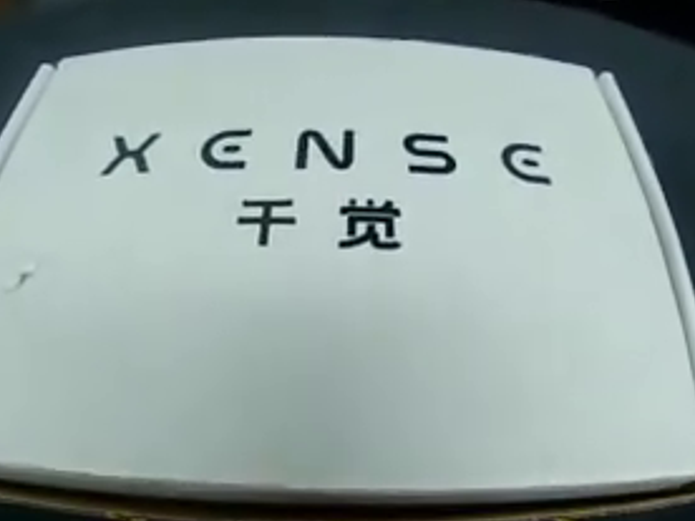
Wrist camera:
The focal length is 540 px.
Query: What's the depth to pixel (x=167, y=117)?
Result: Close to 6.1 inches.
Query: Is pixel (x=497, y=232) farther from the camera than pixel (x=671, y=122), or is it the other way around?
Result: I think pixel (x=671, y=122).
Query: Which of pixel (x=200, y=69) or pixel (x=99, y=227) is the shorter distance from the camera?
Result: The closer one is pixel (x=99, y=227).
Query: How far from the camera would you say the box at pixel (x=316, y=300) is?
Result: About 4.7 inches from the camera.
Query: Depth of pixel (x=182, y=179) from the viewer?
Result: It's about 5.5 inches away.
